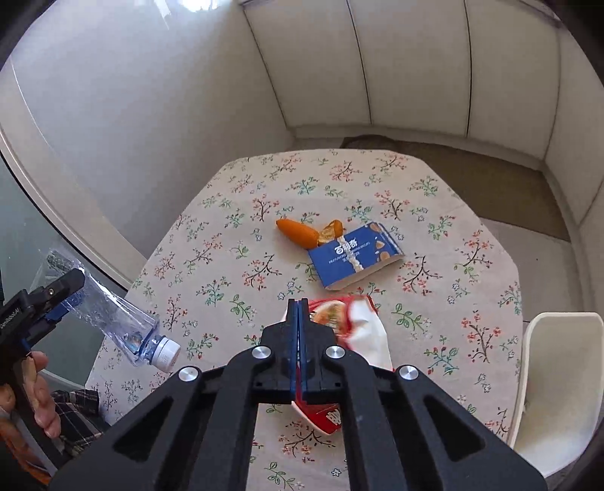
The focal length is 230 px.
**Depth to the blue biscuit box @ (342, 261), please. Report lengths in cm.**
In this image, the depth of the blue biscuit box @ (342, 261) is roughly 26.3 centimeters.

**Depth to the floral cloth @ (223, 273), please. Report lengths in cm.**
In this image, the depth of the floral cloth @ (223, 273) is roughly 32.4 centimeters.

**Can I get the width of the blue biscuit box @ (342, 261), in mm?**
The estimated width of the blue biscuit box @ (342, 261) is 57 millimeters.

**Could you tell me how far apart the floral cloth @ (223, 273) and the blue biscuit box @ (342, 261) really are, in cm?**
The 3D distance between the floral cloth @ (223, 273) and the blue biscuit box @ (342, 261) comes to 17.1 centimeters.

